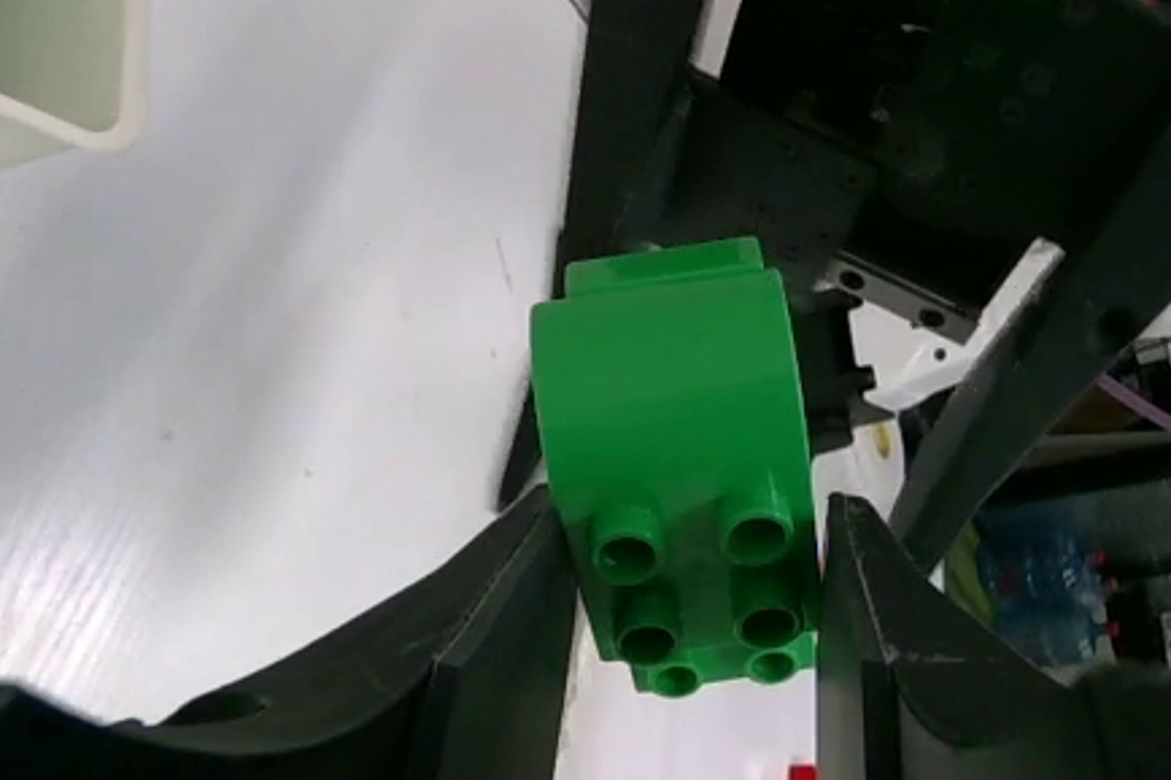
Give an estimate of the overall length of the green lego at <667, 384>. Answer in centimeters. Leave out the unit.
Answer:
6.0
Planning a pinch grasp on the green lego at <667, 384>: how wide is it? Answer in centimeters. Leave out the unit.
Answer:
3.2
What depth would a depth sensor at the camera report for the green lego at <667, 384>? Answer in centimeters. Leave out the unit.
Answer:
12.7
